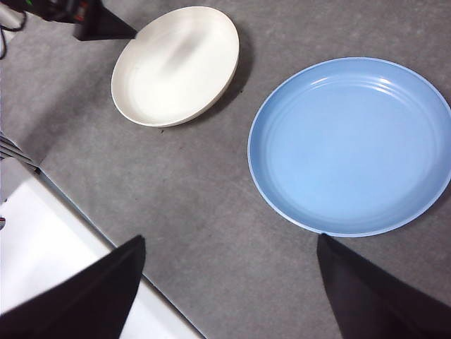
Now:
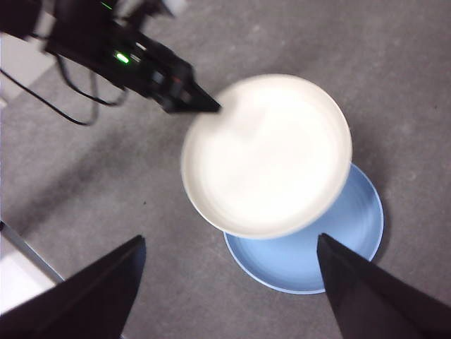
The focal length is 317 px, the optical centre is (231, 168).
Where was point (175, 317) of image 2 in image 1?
[195, 254]
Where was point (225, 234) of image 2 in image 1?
[251, 165]
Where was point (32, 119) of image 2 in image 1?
[46, 42]
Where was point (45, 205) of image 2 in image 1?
[61, 134]
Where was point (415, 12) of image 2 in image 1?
out of view
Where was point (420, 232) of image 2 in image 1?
out of view
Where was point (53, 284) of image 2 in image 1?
[71, 215]
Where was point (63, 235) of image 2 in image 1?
[79, 165]
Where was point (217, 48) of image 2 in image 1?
out of view
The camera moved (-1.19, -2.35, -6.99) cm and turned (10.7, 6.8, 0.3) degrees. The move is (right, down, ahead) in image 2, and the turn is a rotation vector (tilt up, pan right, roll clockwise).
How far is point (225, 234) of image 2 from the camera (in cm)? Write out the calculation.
Match in image 1: (251, 165)
Lens distortion: small
Corrected for the turn = (251, 165) rotated by (-10.7, -6.8, -0.3) degrees = (213, 225)
Parallax in x = 213 − 225 = -12 px
Pixels from centre = 213 − 231 = -18 px
Depth = (focal length × move right − pixels from centre × move ahead) ÷ parallax = (317 × (-1.19) − (-18) × (-6.99)) ÷ (-12) = (-377.23 − 125.82) ÷ (-12) = -503.05 ÷ (-12) = 41.9 cm
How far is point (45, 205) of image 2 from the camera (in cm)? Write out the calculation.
Match in image 1: (61, 134)
Lens distortion: small
Corrected for the turn = (61, 134) rotated by (-10.7, -6.8, -0.3) degrees = (9, 194)
Parallax in x = 9 − 45 = -36 px
Pixels from centre = 9 − 231 = -222 px
Depth = (focal length × move right − pixels from centre × move ahead) ÷ parallax = (317 × (-1.19) − (-222) × (-6.99)) ÷ (-36) = (-377.23 − 1551.78) ÷ (-36) = -1929.01 ÷ (-36) = 53.6 cm
